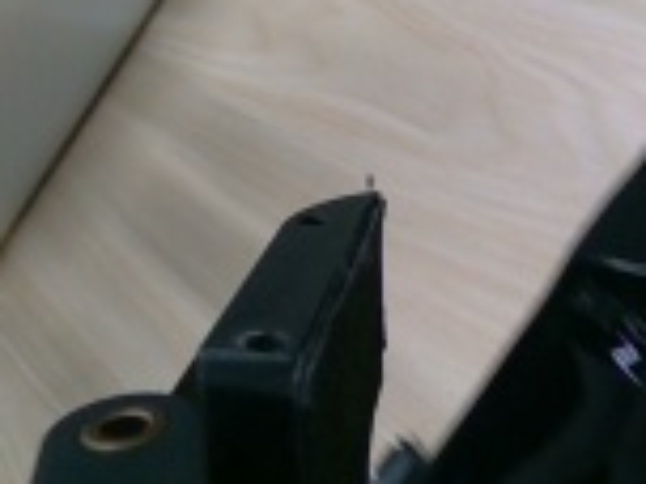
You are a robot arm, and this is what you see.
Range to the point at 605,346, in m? 0.195 metres
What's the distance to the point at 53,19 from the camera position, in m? 0.411 metres
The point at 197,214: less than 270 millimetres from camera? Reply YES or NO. NO
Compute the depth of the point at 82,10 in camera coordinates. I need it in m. 0.417 metres
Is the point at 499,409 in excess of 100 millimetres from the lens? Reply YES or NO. YES
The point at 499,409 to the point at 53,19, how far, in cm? 28.5 centimetres
